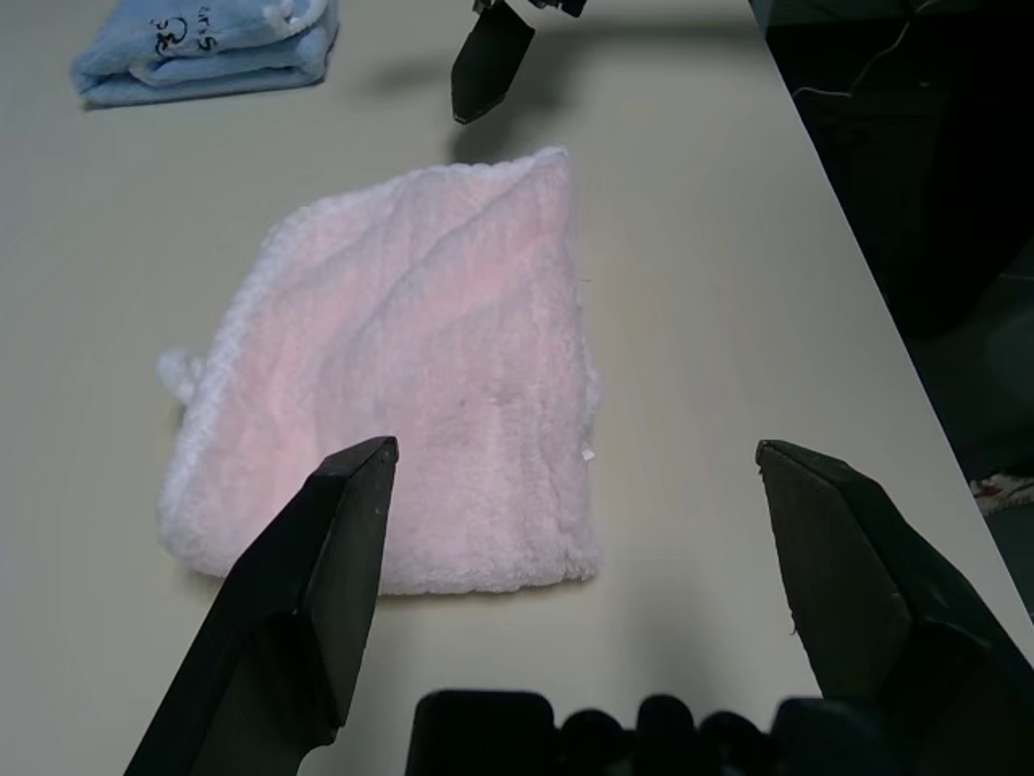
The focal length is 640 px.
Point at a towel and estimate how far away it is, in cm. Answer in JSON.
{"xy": [159, 49], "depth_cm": 40.5}
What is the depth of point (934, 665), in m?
0.072
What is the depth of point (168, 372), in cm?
23.3
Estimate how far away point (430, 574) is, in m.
0.180
